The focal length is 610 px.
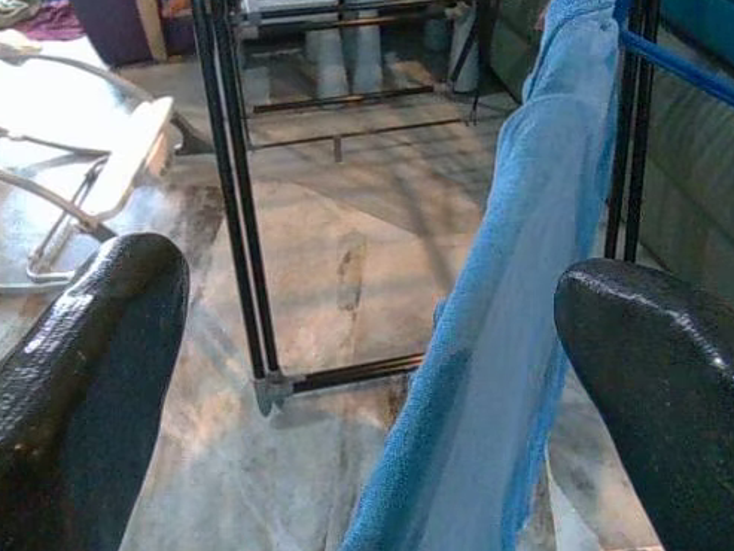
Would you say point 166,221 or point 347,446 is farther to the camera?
point 166,221

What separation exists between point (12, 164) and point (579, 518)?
1150 mm

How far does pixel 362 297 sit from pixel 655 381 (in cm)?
91.9

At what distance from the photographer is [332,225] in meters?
1.098

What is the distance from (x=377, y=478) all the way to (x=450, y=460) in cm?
2.1

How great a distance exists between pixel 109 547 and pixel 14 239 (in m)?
1.128

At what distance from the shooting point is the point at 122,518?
3.09 inches

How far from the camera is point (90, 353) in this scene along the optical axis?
0.215ft

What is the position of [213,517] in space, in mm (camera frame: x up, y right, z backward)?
(-300, -191, -751)

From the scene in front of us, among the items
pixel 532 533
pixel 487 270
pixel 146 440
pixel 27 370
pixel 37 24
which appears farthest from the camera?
pixel 37 24

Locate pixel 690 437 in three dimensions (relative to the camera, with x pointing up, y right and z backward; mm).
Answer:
(-19, 38, -72)

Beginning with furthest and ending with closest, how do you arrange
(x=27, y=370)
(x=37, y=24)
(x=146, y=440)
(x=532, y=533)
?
(x=37, y=24) → (x=532, y=533) → (x=146, y=440) → (x=27, y=370)

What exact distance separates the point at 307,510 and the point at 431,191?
0.641 metres

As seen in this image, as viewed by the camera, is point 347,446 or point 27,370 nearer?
point 27,370

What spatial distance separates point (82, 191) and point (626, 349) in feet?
3.807

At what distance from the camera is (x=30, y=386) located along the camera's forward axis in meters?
0.060

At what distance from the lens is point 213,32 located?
623 millimetres

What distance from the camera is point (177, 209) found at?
108.7 cm

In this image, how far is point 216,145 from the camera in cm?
68.7

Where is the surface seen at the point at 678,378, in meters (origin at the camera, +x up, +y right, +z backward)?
(-0.012, 0.037, -0.074)

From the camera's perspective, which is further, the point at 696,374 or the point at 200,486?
the point at 200,486

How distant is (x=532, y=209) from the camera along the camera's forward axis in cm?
17.0

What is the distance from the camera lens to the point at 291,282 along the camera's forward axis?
1010mm
